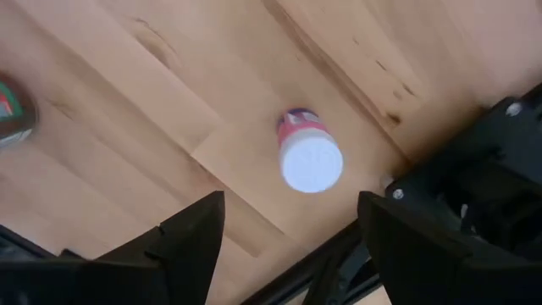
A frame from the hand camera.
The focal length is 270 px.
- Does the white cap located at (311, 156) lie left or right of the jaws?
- Right
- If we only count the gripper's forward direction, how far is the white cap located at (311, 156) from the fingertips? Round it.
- 6cm
